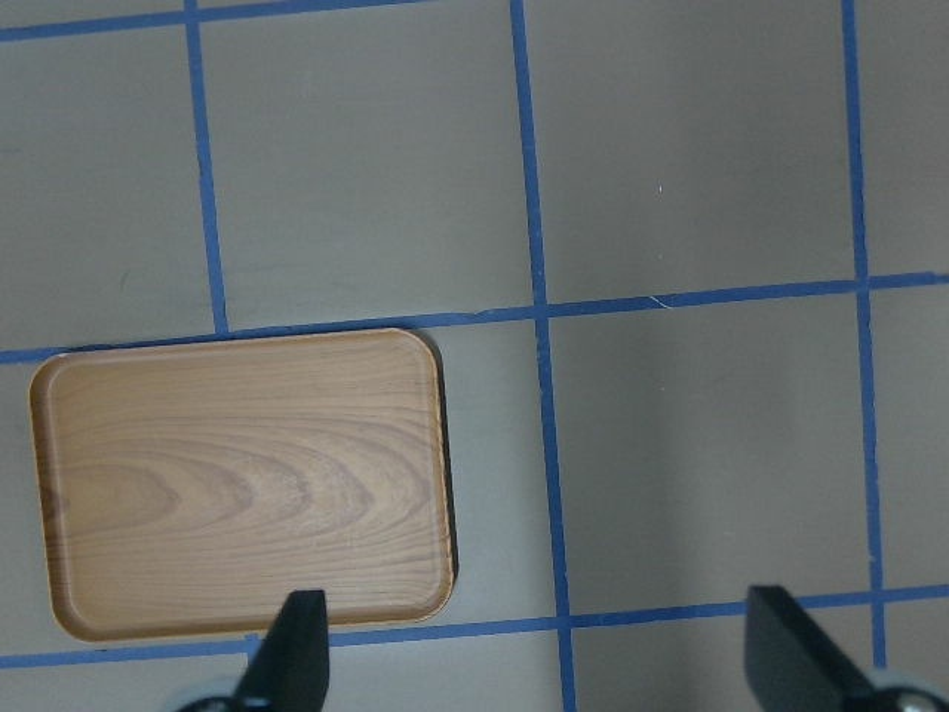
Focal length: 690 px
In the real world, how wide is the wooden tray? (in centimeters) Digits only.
31.4
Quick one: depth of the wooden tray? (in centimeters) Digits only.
52.9
